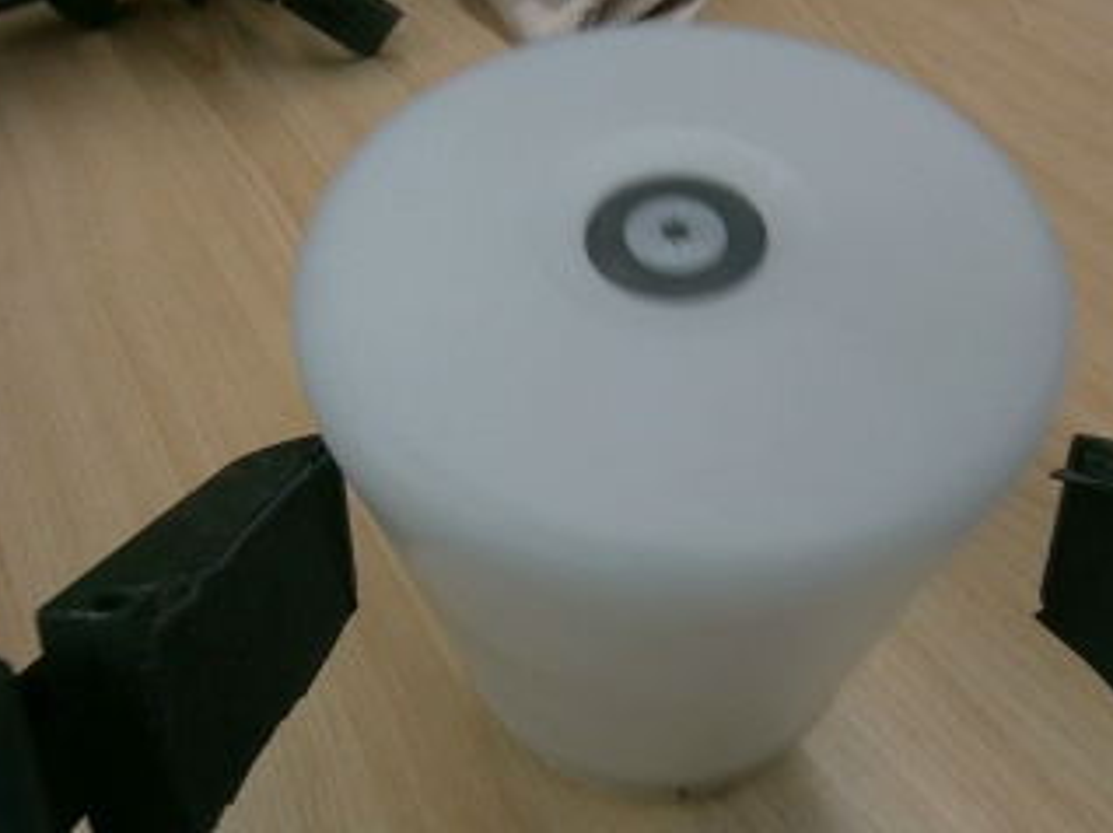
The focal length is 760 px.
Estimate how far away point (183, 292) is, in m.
0.24
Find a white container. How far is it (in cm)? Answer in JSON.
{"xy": [684, 288], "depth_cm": 8.0}
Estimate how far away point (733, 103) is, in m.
0.10
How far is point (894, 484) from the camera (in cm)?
7.0
